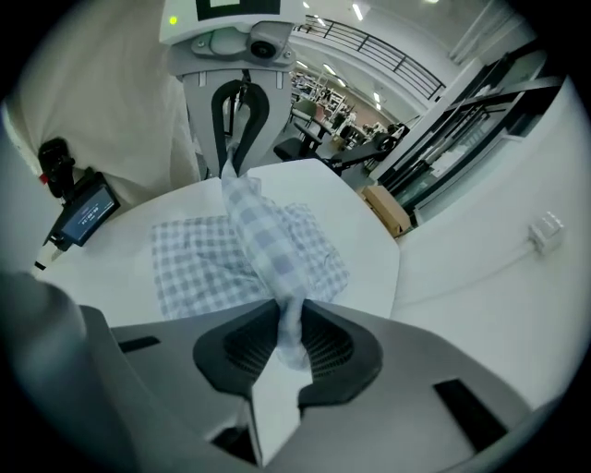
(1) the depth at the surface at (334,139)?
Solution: 136.5 in
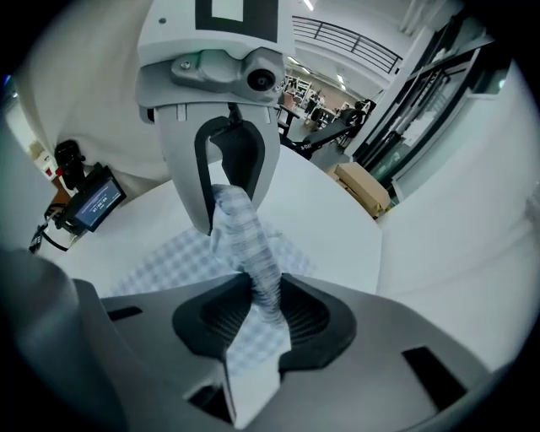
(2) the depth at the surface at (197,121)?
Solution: 2.7 in
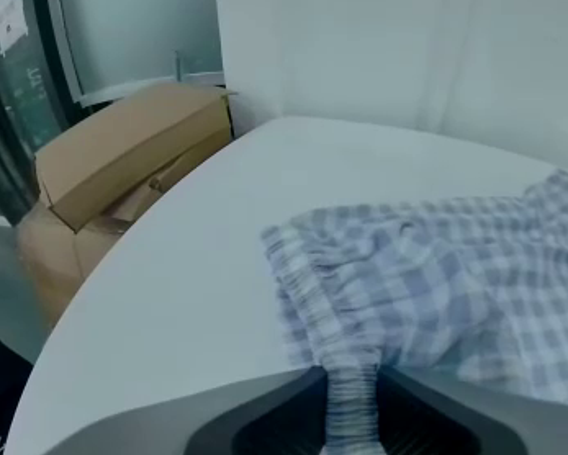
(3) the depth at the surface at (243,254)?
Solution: 7.6 in
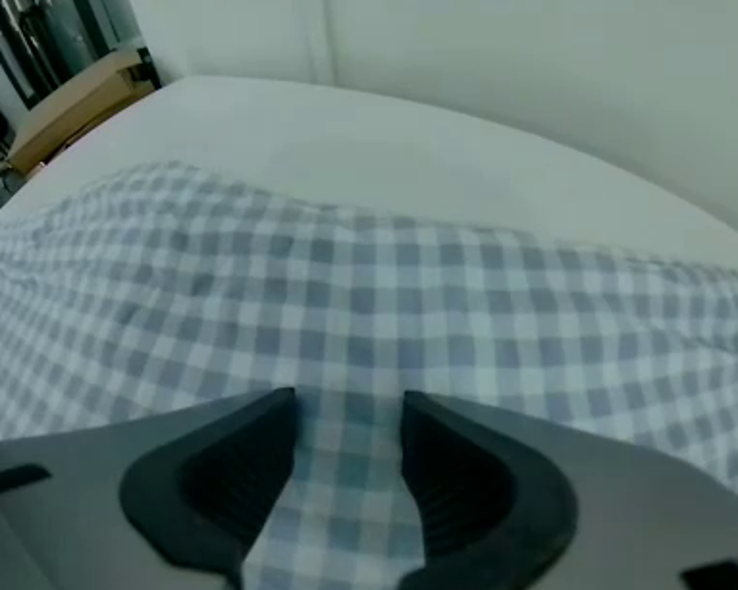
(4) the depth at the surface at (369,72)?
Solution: 11.5 in
